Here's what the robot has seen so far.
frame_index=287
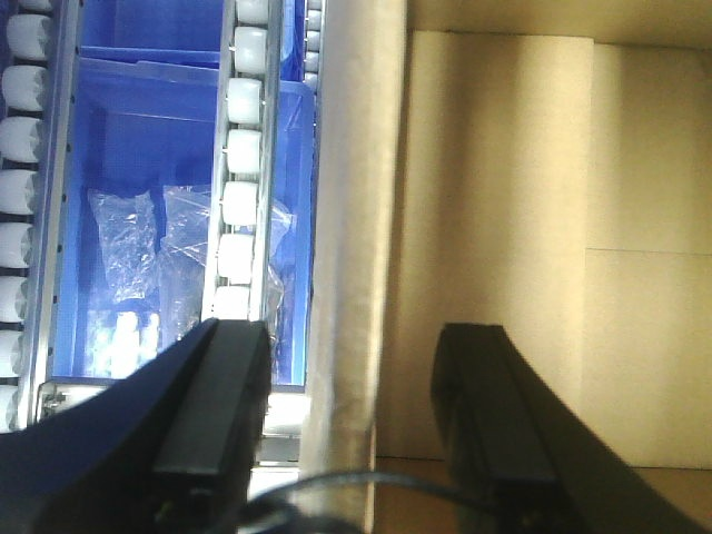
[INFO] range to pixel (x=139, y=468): 7.4 cm
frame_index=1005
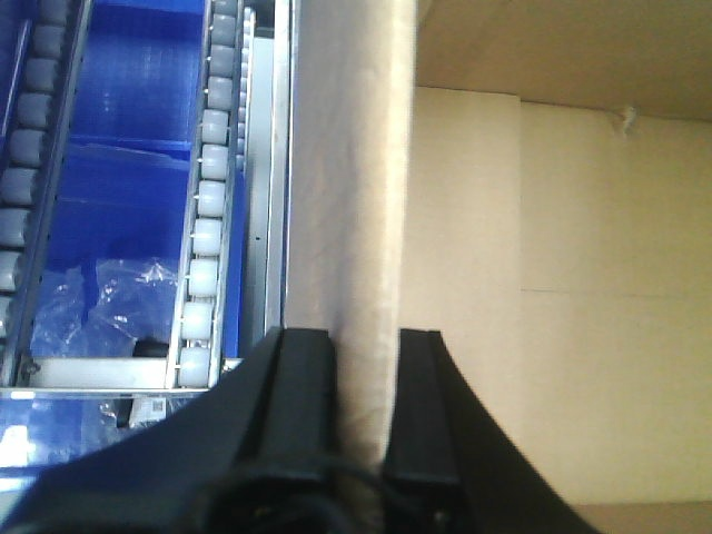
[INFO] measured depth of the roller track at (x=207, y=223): 48.9 cm
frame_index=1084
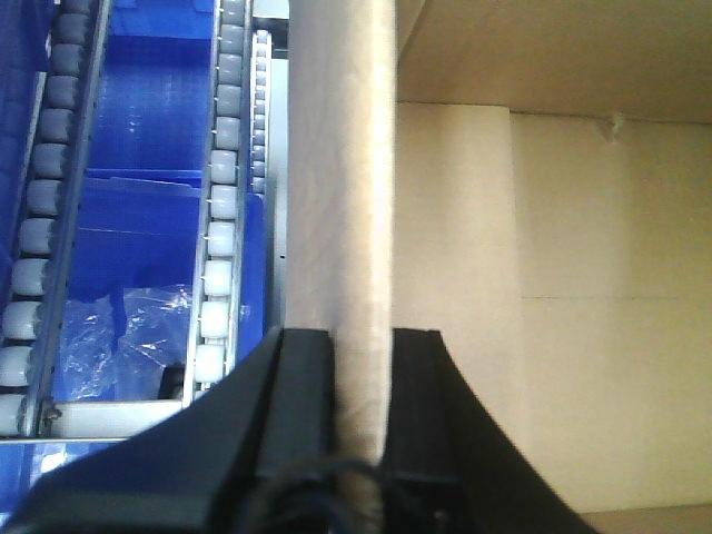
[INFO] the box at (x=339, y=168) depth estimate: 10.7 cm
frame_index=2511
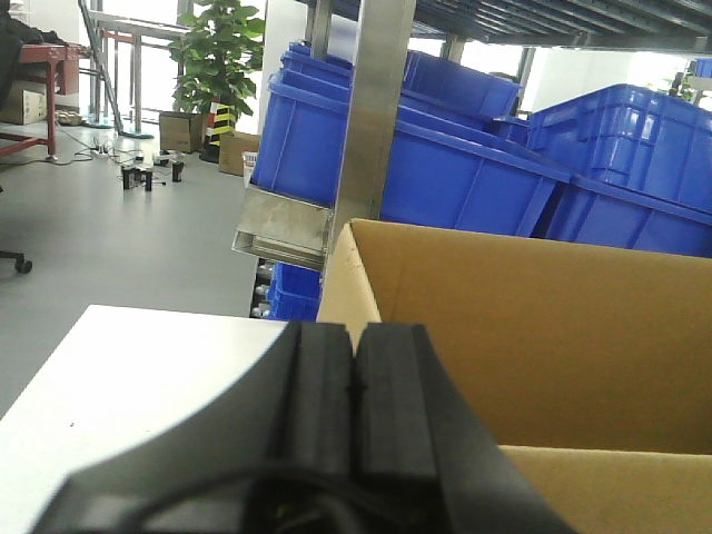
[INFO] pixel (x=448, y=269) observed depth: 46.1 cm
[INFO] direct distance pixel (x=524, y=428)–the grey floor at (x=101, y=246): 258.8 cm
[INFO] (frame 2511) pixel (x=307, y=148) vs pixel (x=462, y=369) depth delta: 31.1 cm
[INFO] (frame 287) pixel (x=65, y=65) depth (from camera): 40.9 cm
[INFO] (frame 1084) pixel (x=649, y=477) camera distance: 33.8 cm
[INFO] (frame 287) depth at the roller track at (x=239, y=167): 39.2 cm
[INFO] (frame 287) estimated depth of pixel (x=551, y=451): 8.0 cm
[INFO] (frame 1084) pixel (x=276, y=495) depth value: 7.1 cm
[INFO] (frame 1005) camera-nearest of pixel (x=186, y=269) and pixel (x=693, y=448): pixel (x=693, y=448)
